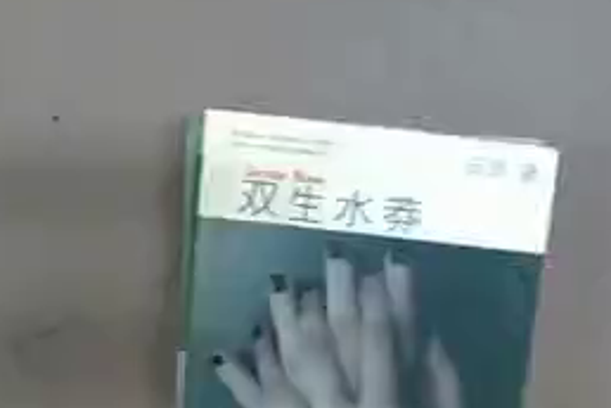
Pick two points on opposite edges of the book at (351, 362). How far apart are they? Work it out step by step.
True size ~ 16.6 cm
Edges: (181, 349), (523, 376)
Size in the image = sqrt((523 - 181)**2 + (376 - 349)**2) = 343 px
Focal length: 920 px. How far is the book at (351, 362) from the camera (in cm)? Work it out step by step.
Distance from the camera = focal length * true size / size in the image = 920 * 16.6 / 343 = 44.5 cm
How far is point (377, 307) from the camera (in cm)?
44.0
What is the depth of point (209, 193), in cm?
43.0
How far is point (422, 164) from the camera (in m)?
0.428
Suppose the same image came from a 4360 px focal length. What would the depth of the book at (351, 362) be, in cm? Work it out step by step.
Distance from the camera = focal length * true size / size in the image = 4360 * 16.6 / 343 = 211.0 cm
